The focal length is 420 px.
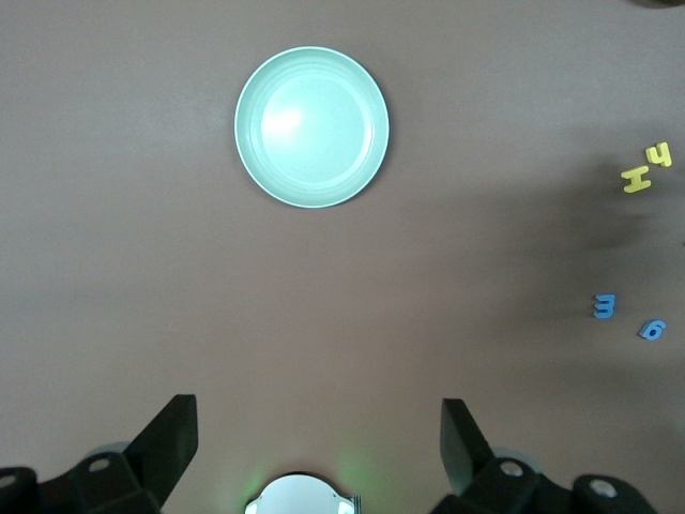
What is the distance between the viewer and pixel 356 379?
25.91 inches

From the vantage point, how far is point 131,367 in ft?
2.163

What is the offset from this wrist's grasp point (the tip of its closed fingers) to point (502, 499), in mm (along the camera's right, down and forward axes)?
(46, -9, -72)

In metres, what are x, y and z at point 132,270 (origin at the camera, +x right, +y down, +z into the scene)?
(-0.319, 0.013, 0.616)

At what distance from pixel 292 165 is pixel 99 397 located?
499 mm

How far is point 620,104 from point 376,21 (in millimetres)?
339

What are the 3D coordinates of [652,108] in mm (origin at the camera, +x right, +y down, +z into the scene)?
(405, -202, 544)

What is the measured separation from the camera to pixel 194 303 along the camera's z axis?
628mm

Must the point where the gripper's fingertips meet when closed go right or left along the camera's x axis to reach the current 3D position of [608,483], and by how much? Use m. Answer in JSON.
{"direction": "right", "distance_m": 0.071}

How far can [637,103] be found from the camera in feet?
1.779

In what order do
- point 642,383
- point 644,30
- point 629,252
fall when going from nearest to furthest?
point 644,30 → point 629,252 → point 642,383

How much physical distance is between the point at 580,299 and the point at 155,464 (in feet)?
2.106

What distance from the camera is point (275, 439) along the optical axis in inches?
27.23

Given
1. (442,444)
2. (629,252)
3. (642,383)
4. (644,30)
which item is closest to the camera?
(442,444)

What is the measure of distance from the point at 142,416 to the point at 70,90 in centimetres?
50.5

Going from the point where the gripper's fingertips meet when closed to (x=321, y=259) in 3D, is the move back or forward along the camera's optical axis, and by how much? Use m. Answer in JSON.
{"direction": "forward", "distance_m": 0.442}

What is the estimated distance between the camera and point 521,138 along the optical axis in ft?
1.825

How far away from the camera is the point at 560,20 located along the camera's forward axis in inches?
20.40

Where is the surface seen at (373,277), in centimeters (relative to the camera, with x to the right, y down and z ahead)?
(4.0, 2.4, 61.2)

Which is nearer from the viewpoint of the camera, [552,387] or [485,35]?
[485,35]

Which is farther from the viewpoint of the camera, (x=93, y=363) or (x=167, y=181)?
(x=93, y=363)

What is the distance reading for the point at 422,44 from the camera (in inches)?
20.79

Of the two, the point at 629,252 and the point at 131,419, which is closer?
the point at 629,252

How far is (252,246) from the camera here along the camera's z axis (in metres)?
0.603

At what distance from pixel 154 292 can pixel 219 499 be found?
39.3cm

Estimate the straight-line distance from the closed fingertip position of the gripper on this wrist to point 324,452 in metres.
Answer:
0.593

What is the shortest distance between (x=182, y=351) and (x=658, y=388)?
758mm
